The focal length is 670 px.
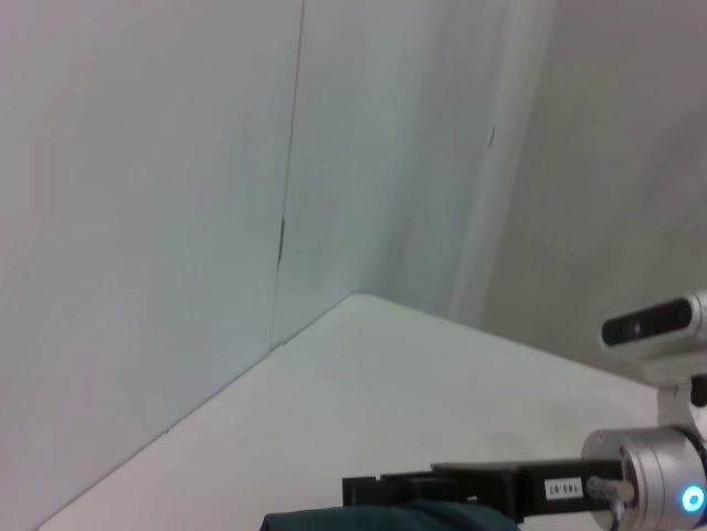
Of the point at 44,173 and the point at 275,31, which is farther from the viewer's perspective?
the point at 275,31

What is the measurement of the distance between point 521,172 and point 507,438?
3.044 feet

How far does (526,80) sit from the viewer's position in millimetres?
1292

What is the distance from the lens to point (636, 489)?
0.359 m

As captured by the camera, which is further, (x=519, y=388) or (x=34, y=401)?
(x=519, y=388)

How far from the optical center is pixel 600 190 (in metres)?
1.420

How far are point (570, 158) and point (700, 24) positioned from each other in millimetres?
333

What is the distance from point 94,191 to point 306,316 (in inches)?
14.78

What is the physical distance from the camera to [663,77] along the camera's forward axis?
1316 mm

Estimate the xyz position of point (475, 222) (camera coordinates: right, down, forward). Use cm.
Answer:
(24.8, -8.8, 129.1)

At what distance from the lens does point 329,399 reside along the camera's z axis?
2.121ft

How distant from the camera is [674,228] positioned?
4.580 ft

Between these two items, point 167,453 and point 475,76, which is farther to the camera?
point 475,76

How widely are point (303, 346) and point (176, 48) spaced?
380 millimetres

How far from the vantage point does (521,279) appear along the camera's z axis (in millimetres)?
1536

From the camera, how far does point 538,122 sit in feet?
4.648

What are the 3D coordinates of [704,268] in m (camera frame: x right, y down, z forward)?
(0.737, -0.001, 1.401)
